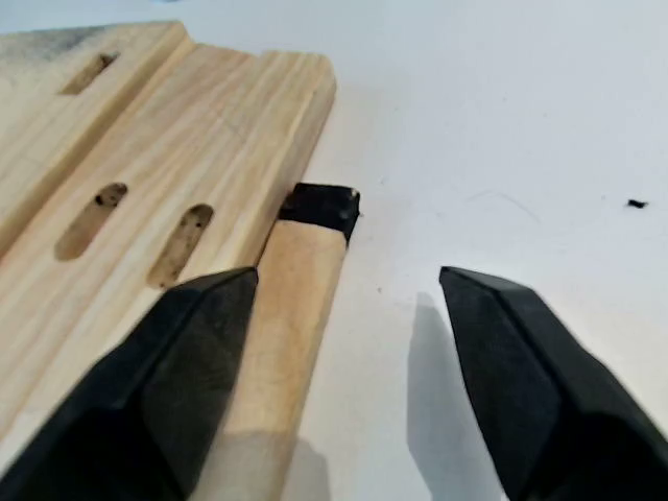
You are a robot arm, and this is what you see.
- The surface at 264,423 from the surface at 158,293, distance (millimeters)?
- 48 millimeters
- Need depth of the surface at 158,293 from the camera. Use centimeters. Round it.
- 9 centimeters
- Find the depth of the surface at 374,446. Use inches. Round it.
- 3 inches
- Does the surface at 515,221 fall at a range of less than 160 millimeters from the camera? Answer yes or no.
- yes
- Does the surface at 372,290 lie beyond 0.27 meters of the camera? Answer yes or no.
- no
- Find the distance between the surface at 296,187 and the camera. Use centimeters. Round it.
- 13 centimeters
